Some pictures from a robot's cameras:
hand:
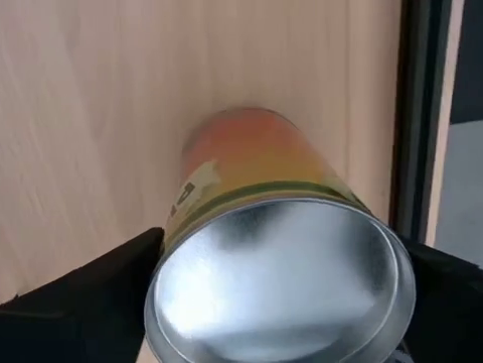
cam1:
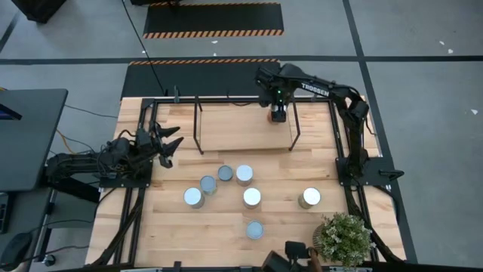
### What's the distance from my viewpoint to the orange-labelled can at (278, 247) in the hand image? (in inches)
3.3

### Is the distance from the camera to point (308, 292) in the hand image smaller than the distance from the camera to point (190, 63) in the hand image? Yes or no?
yes

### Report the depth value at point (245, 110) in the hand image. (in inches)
6.9

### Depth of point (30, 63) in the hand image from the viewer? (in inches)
6.4

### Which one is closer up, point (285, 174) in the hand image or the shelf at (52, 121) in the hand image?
point (285, 174) in the hand image

